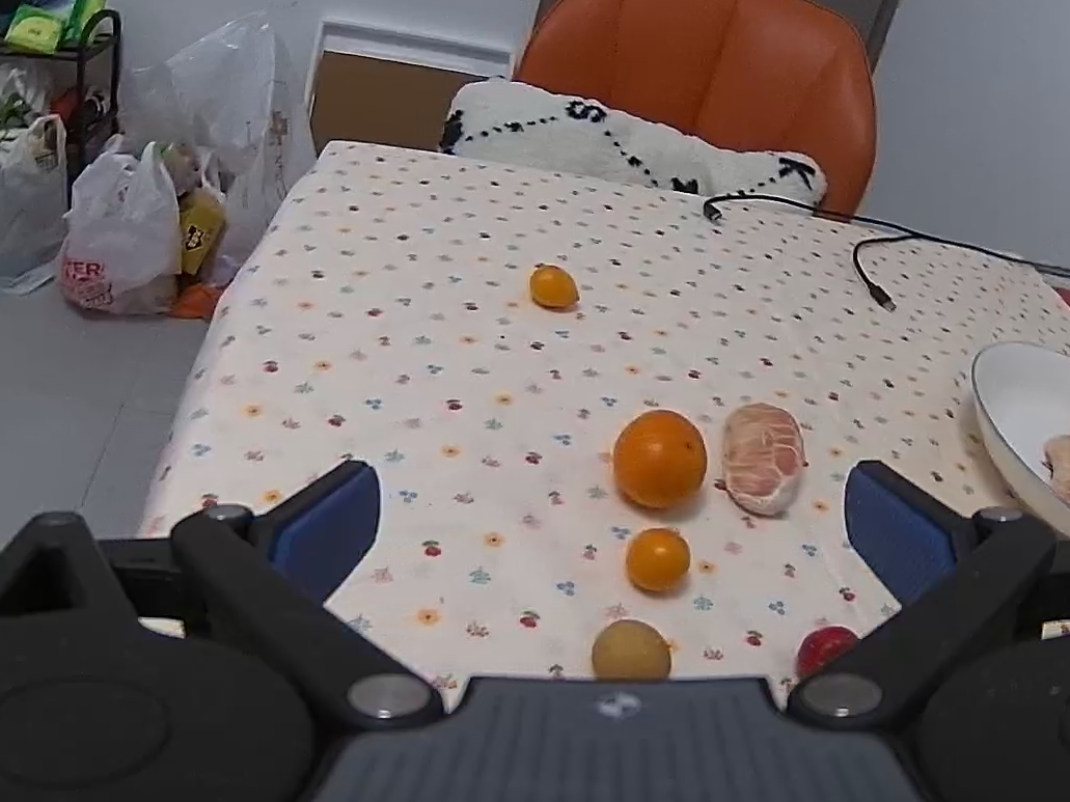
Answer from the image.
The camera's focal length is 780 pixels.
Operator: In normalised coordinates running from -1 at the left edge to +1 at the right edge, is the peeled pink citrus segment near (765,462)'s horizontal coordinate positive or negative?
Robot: Positive.
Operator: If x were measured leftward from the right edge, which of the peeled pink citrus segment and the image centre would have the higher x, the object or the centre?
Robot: The centre.
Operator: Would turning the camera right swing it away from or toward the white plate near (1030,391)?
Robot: Toward.
